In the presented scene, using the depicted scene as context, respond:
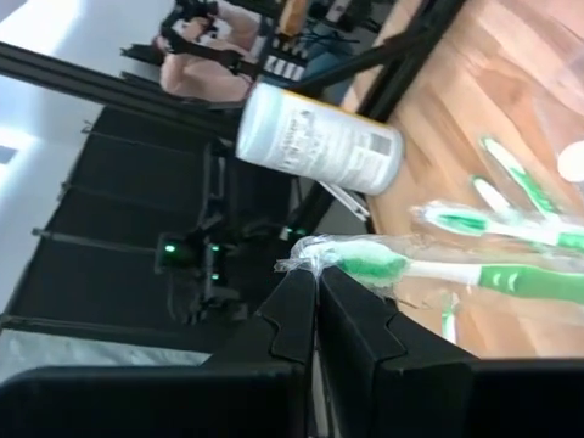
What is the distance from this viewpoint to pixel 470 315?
38.3cm

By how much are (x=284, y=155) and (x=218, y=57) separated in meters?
1.439

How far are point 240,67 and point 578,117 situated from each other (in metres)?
1.605

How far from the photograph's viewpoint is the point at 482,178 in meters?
0.405

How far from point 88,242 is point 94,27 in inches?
82.94

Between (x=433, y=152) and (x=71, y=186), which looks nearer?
(x=433, y=152)

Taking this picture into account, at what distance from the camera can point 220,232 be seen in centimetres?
75.6

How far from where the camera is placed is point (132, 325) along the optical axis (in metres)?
2.209

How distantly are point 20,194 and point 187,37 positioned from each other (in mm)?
2377

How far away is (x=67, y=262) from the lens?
2300 millimetres

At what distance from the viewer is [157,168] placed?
3015 mm

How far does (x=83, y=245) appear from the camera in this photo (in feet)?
7.859

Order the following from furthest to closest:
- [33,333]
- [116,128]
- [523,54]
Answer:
[116,128] → [33,333] → [523,54]

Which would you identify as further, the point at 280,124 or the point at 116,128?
the point at 116,128

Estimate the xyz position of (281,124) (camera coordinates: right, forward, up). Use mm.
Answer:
(-13, 485, 116)

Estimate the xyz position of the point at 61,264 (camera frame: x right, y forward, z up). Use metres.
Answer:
(-1.353, 2.277, -0.267)

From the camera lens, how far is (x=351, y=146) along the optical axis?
0.518 meters
